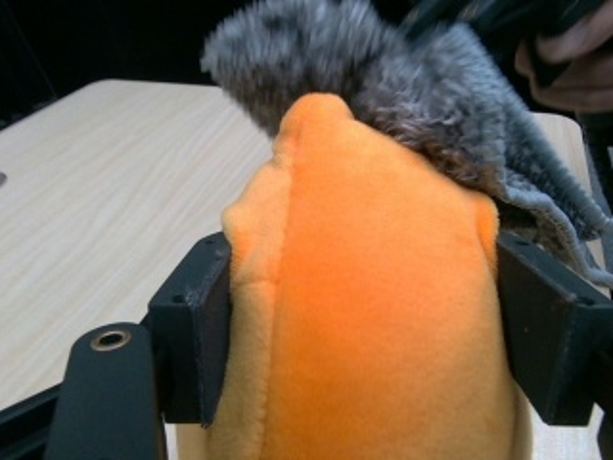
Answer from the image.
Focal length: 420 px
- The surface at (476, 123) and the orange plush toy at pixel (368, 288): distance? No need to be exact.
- Approx. 6 centimetres.
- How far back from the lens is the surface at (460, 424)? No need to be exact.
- Approx. 8 centimetres.
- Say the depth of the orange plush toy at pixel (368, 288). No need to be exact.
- Approx. 8 centimetres.
